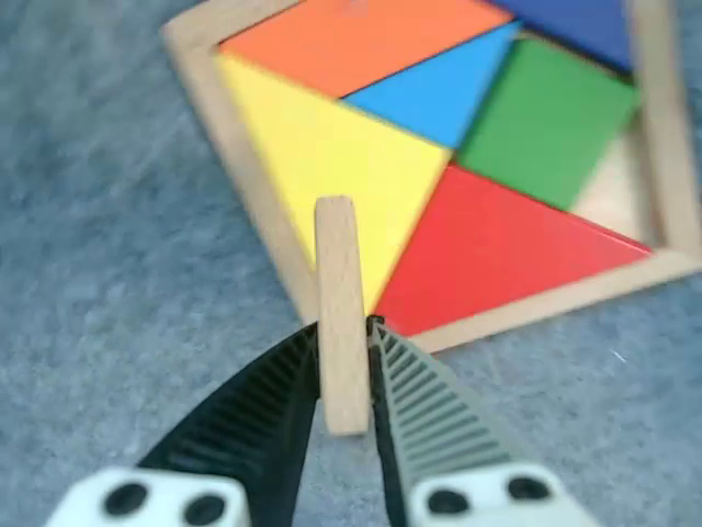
From the camera's view, can you rule out the light blue triangle at 432,99 being to the left of the green square at 554,110? Answer: no
If a vertical line swept across the image from left to right, which would it hit last: the red triangle at 486,247 or the yellow triangle at 320,147? Answer: the red triangle
After flipping this image so top swaps with bottom, is the red triangle at 486,247 on the right or left? Answer: right
To swap the yellow triangle at 320,147 and the light blue triangle at 432,99, which way should someone at the camera slide the yellow triangle at 320,147, right or left? Answer: right
